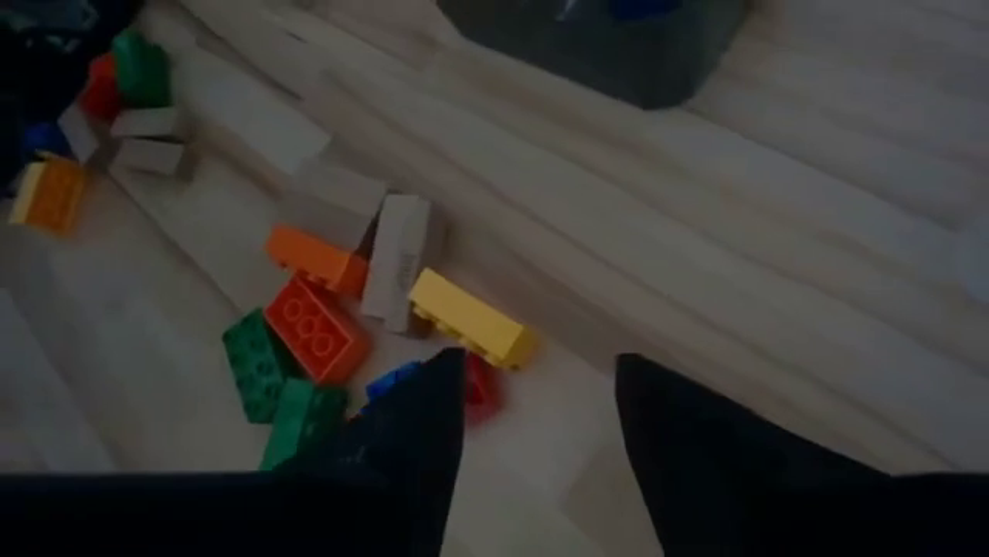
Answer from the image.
Relative to the end effector, the orange brick at (300, 252) falls on the left.
The distance from the camera to the yellow brick at (465, 317) comes out to 25.2 cm.
Seen from the camera, the orange brick at (300, 252) lies at a depth of 30.0 cm.
Compared with the jaws, the yellow brick at (465, 317) is off to the left.
